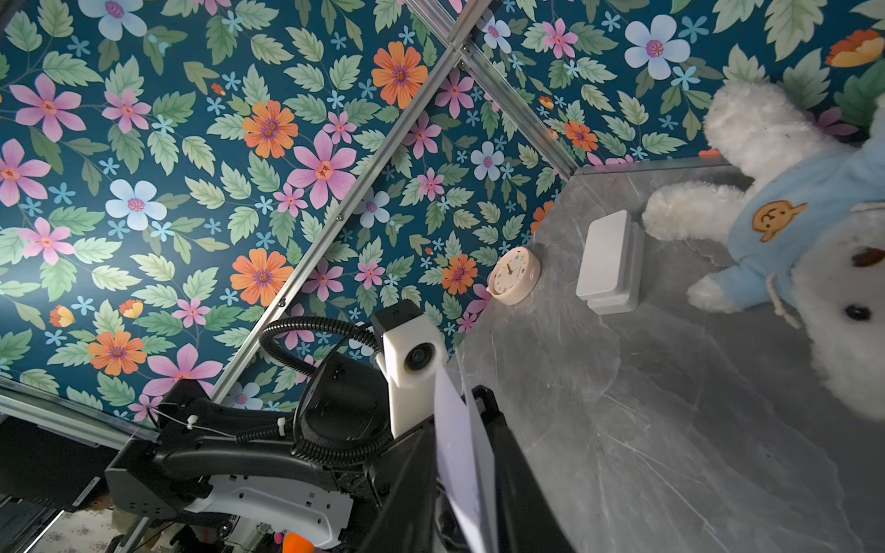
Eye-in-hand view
What distance along the pointing axis separates the jaws from the teddy bear at (800, 229)?
0.186 m.
The teddy bear at (800, 229) is the target. How far do I shift sideways and vertically to align?
Right: 0.286 m, up: 0.000 m.
